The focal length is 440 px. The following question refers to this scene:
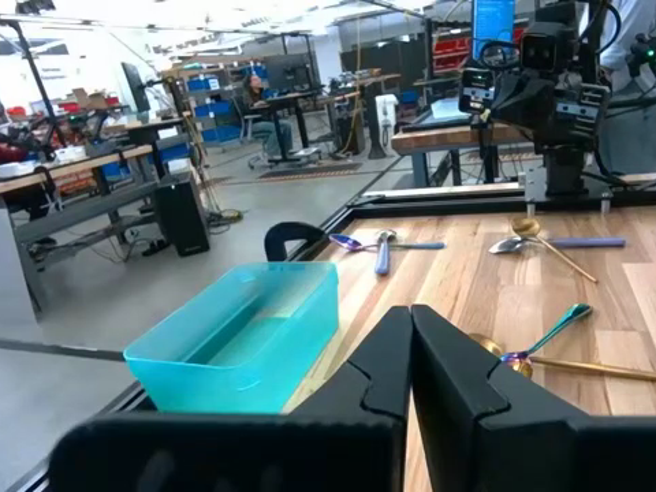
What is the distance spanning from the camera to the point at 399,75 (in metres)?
4.775

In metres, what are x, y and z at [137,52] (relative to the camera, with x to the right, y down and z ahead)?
(-1.857, -1.899, 4.542)

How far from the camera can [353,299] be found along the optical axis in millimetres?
527

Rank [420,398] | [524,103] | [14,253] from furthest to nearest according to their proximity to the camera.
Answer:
[14,253] > [524,103] > [420,398]

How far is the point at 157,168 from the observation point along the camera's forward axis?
405.1 centimetres

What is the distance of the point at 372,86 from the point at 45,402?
4351 millimetres

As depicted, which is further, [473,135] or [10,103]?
[10,103]

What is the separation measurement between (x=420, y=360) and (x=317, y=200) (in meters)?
4.351

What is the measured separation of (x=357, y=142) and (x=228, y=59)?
5.627ft

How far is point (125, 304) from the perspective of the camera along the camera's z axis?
306.8 cm

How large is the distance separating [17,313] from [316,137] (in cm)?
388.6

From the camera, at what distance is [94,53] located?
4359mm

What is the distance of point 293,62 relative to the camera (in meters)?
5.074

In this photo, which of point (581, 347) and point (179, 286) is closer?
point (581, 347)

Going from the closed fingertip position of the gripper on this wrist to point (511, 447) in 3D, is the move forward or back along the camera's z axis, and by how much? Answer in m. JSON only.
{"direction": "back", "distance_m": 0.060}

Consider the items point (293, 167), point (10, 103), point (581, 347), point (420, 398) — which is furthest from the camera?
point (293, 167)

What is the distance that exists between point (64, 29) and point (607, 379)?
16.578 feet

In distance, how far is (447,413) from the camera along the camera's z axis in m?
0.070

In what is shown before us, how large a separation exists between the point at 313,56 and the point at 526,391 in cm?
545.5

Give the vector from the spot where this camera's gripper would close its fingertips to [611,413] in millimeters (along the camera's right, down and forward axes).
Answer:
(176, 97, 179)

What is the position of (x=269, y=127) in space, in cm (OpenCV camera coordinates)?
(-71.6, -148.8, 568.9)

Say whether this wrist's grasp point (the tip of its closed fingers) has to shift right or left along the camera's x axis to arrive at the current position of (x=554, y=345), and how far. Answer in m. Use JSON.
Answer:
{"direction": "right", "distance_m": 0.177}

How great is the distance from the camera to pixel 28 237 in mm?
3228

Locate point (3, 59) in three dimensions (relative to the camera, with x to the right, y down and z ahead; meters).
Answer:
(-2.712, -1.569, 4.002)

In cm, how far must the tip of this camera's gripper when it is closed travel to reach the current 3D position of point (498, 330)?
33.7

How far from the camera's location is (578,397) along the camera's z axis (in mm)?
307

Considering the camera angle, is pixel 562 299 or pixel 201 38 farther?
pixel 201 38
